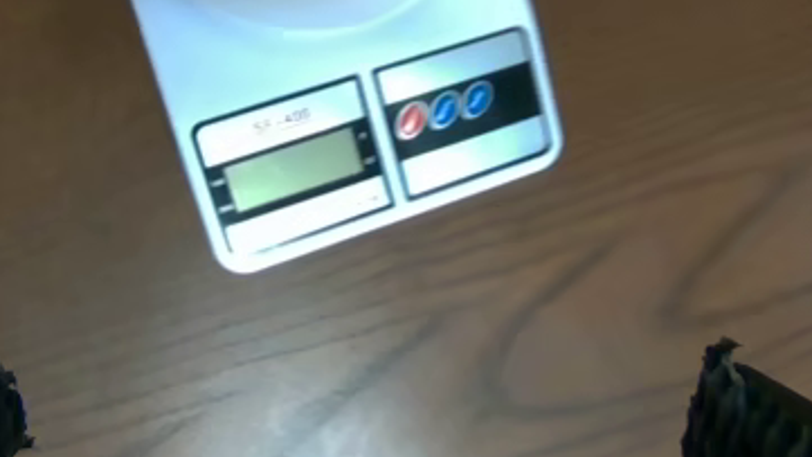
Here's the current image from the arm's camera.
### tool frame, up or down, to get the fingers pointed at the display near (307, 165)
down

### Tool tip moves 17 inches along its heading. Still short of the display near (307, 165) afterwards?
no

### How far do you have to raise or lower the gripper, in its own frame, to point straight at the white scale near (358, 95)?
down 1.4 inches

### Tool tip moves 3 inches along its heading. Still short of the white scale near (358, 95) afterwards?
yes

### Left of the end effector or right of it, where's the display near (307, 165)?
left

